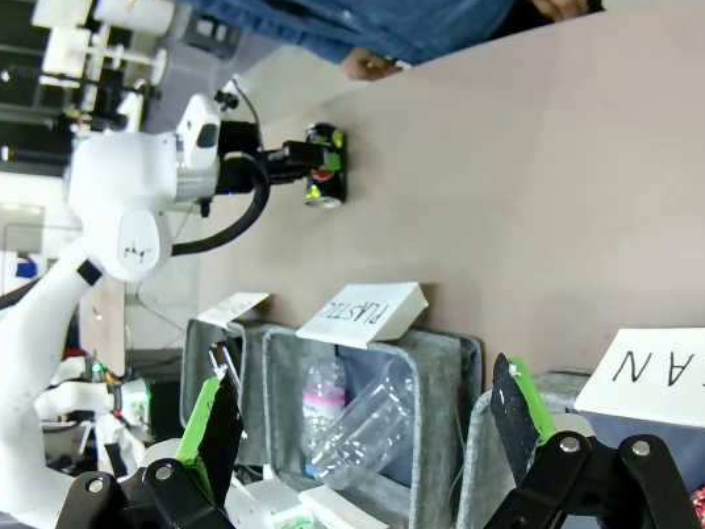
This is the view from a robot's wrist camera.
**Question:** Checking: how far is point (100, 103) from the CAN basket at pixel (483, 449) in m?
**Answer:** 5.03

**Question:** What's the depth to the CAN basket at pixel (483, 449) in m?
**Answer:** 0.37

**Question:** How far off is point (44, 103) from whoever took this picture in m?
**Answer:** 4.66

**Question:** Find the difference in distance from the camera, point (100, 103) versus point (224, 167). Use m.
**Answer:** 3.68

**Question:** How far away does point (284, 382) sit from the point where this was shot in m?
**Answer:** 0.65

